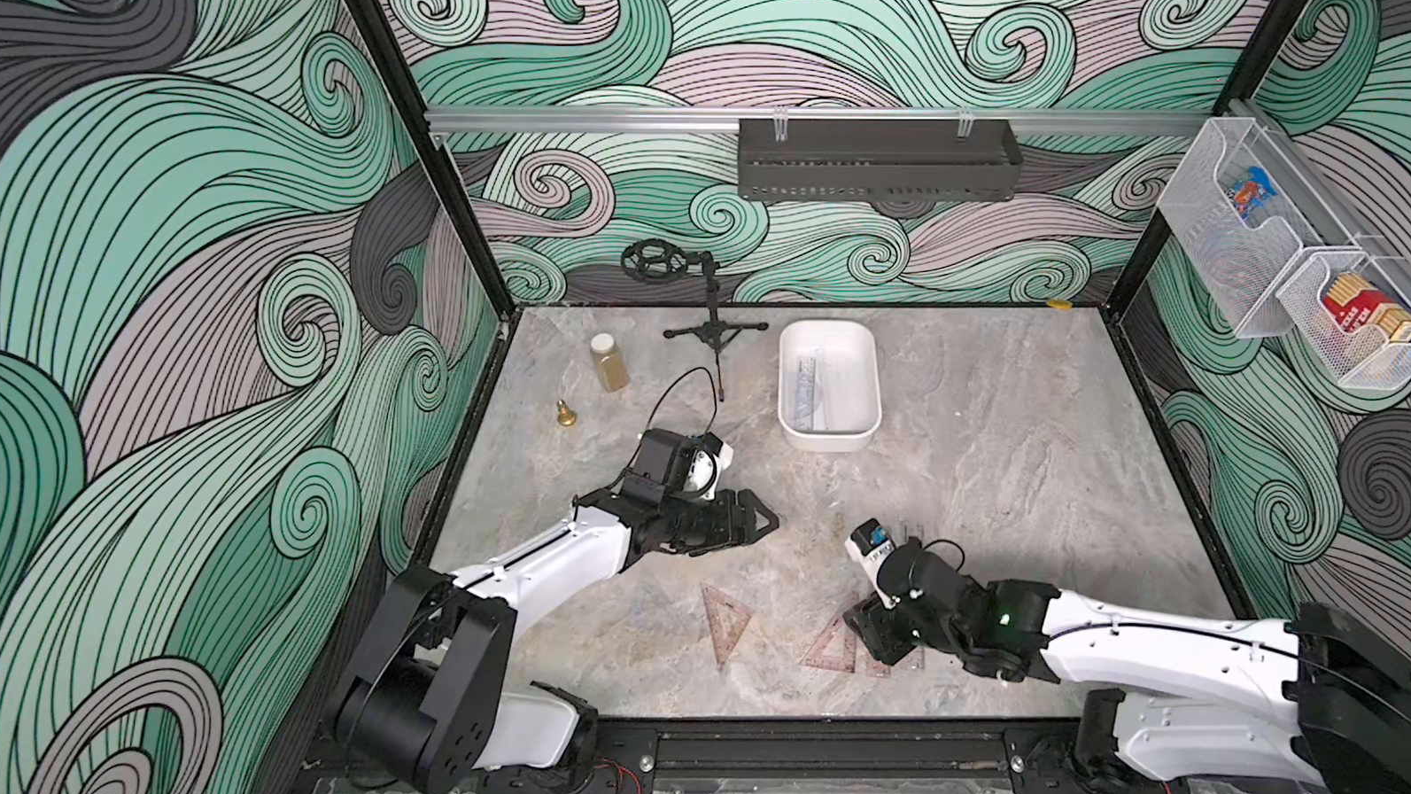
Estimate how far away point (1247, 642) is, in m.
0.465
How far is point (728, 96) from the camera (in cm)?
97.1
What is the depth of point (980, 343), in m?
1.182
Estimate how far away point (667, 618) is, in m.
0.860
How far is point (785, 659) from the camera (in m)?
0.830
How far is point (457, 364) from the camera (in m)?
1.117
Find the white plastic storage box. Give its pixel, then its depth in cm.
(831, 370), 113.6 cm
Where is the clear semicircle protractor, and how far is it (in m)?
(807, 389), 1.107 m
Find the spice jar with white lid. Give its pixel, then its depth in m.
(613, 376), 1.087 m
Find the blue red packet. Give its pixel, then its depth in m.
(1250, 193), 0.853 m
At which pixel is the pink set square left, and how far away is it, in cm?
(728, 620), 85.6 cm
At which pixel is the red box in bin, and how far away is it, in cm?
(1358, 307), 67.0 cm
